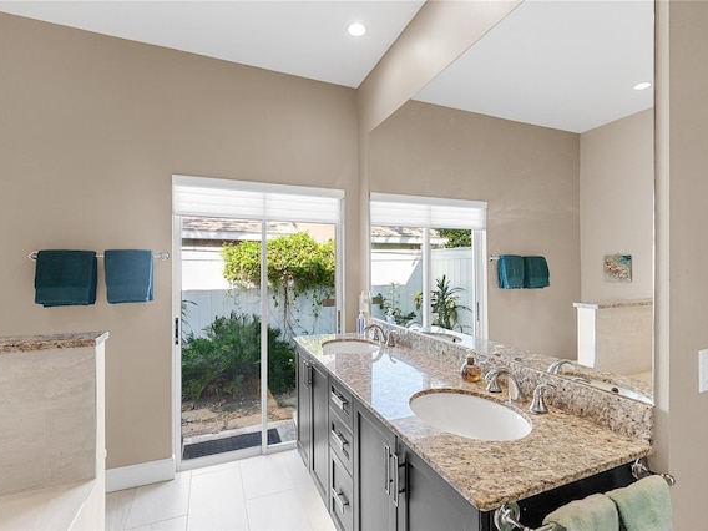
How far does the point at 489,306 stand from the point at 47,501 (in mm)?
1992

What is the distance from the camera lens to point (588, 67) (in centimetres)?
132

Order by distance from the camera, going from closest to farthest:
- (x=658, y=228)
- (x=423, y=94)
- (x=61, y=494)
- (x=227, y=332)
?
(x=658, y=228) → (x=61, y=494) → (x=423, y=94) → (x=227, y=332)

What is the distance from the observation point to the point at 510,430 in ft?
4.55

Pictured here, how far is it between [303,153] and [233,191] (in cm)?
62

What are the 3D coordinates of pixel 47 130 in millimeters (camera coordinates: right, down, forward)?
(-1883, -833, 2343)

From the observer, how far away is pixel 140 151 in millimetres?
2542

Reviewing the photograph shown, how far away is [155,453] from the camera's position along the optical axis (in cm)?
255

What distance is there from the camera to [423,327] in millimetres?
2316

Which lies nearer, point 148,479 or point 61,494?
point 61,494

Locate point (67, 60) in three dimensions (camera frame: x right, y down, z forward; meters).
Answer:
(-1.80, -1.29, 2.40)

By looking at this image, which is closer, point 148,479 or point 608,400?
point 608,400

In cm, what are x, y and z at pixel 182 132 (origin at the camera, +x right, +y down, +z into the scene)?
(-120, -93, 265)

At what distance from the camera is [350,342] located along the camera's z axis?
2710 millimetres

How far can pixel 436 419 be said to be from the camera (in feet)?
5.12

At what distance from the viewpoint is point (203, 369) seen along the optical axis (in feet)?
9.17

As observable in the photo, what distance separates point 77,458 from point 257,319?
1.44 meters

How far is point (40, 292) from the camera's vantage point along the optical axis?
7.24 ft

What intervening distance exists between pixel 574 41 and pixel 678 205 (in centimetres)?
72

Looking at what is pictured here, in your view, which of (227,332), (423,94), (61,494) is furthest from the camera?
(227,332)

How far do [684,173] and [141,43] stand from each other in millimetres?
3096

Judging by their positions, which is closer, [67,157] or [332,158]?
[67,157]

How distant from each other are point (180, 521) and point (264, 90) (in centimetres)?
291
